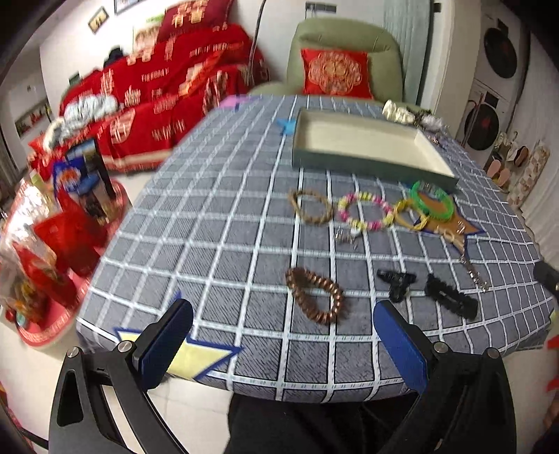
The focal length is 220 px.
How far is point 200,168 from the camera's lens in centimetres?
31.9

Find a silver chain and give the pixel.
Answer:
(473, 272)

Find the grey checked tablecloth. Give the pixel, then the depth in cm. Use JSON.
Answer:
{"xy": [227, 217], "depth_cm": 25.1}

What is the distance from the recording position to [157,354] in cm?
6.5

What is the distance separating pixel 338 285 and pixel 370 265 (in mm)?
51

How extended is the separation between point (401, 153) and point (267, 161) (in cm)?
26.8

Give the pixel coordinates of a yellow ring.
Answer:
(411, 215)

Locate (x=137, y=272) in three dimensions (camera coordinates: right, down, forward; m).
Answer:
(-0.161, 0.037, 0.199)

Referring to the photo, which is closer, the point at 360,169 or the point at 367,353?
the point at 367,353

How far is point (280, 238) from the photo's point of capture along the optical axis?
0.231 meters

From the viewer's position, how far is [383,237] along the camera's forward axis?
22.9 cm

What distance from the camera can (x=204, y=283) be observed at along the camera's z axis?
0.643 ft

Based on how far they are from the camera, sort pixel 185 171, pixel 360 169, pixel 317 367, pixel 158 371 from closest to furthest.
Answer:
pixel 158 371 → pixel 317 367 → pixel 360 169 → pixel 185 171

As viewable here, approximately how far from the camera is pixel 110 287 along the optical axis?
18.3 cm

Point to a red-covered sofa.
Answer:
[157, 98]

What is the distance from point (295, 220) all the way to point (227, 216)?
8.1 centimetres

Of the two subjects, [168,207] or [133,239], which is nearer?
[133,239]

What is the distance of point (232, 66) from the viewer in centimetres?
84.0

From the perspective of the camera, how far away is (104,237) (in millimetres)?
489

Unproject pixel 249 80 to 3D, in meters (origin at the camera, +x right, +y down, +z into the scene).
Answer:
(-0.178, -0.873, 0.942)

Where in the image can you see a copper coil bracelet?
(316, 295)

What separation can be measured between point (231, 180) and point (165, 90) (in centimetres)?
168.4

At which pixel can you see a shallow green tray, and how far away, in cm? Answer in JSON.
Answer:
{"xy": [367, 166], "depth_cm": 28.6}
